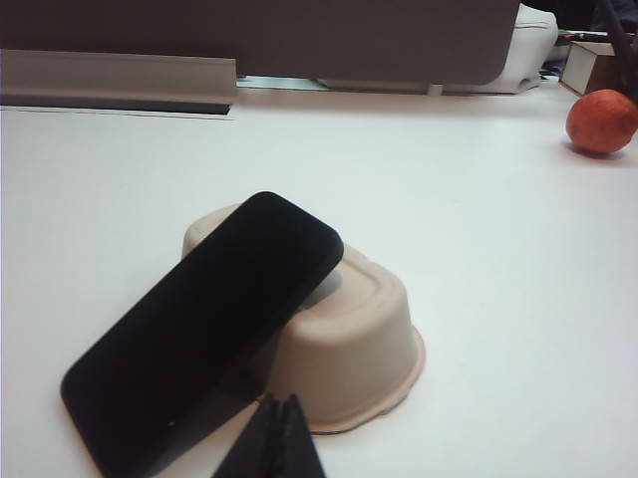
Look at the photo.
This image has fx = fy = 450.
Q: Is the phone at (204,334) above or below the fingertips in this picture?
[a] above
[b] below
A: [a]
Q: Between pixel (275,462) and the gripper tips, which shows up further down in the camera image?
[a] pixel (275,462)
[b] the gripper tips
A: [a]
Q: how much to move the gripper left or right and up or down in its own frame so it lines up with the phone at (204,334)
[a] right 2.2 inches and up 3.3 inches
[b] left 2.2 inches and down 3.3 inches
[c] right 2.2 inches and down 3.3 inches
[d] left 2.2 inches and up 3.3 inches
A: [b]
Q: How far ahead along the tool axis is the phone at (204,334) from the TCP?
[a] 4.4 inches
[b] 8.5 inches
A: [a]
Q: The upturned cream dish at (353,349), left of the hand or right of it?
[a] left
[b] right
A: [b]
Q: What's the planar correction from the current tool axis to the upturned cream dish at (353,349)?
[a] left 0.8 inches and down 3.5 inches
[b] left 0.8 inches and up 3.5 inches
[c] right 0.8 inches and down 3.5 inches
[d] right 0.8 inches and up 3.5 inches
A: [c]
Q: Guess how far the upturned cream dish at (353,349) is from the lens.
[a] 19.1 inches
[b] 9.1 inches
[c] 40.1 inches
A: [b]
